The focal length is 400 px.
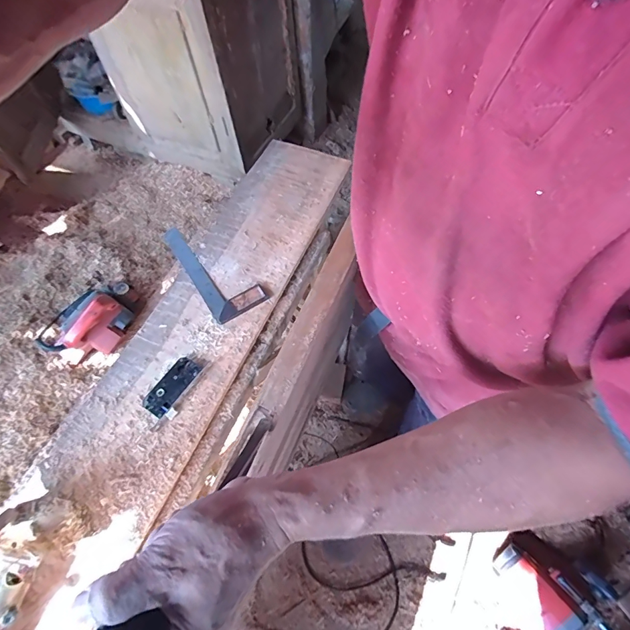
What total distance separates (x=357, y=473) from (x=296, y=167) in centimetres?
98.4

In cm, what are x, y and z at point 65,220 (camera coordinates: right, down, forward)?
(-91.8, -34.8, 146.8)

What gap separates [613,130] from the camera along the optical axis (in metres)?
0.16

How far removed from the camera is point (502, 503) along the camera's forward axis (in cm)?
23.7

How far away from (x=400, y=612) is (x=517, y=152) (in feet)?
3.87

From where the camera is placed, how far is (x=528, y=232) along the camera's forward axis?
0.22 m

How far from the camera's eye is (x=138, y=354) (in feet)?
2.73

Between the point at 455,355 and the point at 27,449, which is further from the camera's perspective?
the point at 27,449

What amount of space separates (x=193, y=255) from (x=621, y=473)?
0.89 m

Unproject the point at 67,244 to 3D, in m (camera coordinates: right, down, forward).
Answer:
(-0.833, -0.237, 1.343)

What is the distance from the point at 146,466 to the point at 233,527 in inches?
23.12

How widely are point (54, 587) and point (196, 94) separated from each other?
1305mm

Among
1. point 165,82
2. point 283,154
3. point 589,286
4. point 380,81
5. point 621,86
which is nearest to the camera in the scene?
point 621,86

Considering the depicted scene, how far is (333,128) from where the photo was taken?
202.7 cm

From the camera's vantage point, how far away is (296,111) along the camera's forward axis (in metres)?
1.68

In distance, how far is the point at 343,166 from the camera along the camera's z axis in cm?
107.0

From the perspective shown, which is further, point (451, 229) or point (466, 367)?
point (466, 367)

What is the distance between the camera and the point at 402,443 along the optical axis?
26.6 cm

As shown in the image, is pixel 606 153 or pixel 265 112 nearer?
pixel 606 153

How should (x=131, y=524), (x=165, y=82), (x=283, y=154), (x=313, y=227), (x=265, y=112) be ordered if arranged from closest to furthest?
(x=131, y=524) → (x=313, y=227) → (x=283, y=154) → (x=165, y=82) → (x=265, y=112)

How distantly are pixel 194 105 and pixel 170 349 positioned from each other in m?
0.91

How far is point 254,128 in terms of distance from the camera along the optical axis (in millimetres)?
1463

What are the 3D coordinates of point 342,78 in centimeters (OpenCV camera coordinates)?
(16.0, -138.2, 235.3)
